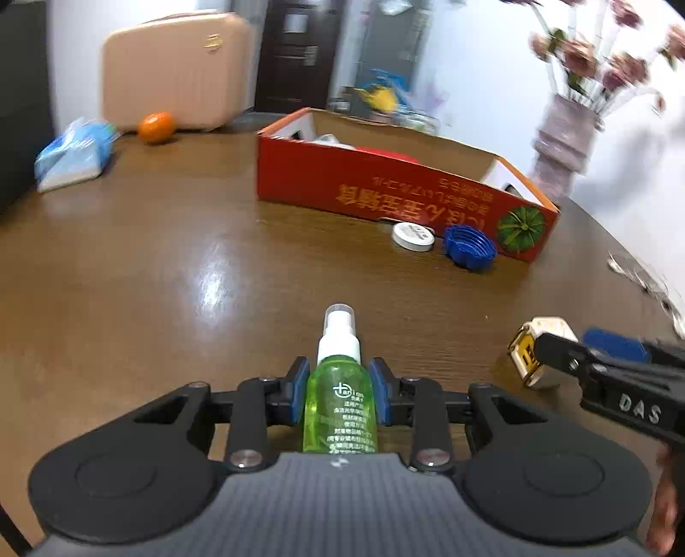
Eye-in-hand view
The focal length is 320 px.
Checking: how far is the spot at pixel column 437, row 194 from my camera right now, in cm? It's 29.9cm away.
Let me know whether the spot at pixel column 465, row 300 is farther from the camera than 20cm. yes
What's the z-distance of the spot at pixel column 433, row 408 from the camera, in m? Roughly 0.083m.
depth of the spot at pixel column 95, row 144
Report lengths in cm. 30.6cm from the camera.
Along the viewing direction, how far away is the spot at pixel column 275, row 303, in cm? 21.6cm.
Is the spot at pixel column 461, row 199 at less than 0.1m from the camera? no
